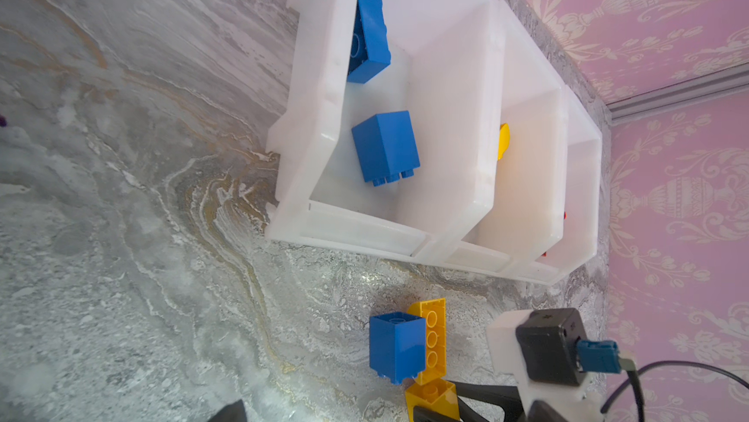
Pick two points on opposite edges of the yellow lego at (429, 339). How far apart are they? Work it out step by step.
True span ≈ 6.3 cm
Edges: (426, 301), (434, 378)
Span in pixels = sqrt((434 - 426)^2 + (378 - 301)^2) = 77 px
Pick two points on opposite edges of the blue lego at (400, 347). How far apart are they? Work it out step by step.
True span ≈ 4.3 cm
Edges: (370, 347), (425, 347)
Span in pixels = 425 - 370 = 55 px
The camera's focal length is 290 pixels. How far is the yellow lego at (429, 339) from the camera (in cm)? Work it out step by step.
Depth = focal length * true span / span in pixels = 290 * 6.3 / 77 = 23.7 cm
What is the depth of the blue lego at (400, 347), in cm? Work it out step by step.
Depth = focal length * true span / span in pixels = 290 * 4.3 / 55 = 22.7 cm
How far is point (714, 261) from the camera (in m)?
0.574
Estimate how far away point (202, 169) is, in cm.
16.0
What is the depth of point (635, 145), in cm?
67.0
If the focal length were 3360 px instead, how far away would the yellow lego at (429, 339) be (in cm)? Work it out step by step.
Depth = focal length * true span / span in pixels = 3360 * 6.3 / 77 = 274.9 cm
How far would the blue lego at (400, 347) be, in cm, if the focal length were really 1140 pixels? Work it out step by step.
Depth = focal length * true span / span in pixels = 1140 * 4.3 / 55 = 89.1 cm
